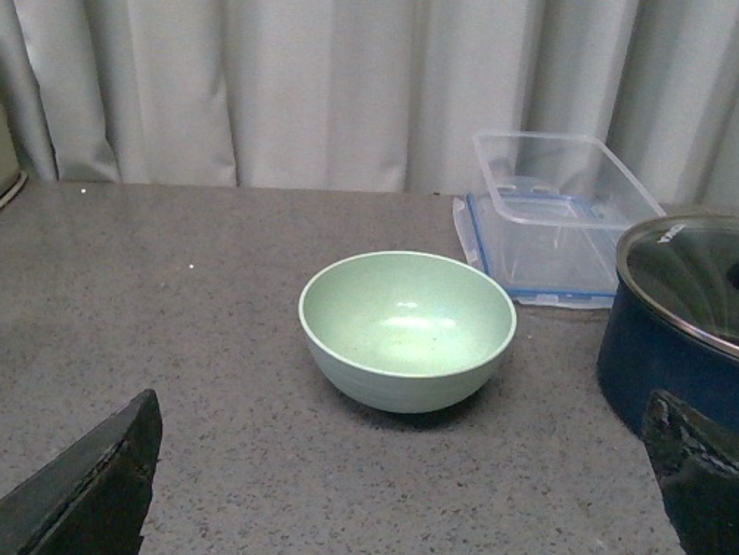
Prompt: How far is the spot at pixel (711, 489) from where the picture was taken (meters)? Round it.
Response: 0.09 m.

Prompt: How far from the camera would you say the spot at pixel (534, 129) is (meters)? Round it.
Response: 0.67 m.

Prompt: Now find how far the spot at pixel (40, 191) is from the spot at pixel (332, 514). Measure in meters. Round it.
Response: 0.56 m.

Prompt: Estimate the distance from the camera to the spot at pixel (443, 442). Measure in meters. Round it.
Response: 0.35 m.

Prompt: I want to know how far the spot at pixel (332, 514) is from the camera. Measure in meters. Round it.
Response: 0.30 m.

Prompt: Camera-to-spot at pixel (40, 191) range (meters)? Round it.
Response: 0.66 m.

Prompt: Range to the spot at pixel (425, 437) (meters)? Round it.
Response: 0.35 m.

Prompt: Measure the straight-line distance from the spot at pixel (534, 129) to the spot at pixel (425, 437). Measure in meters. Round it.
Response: 0.44 m.

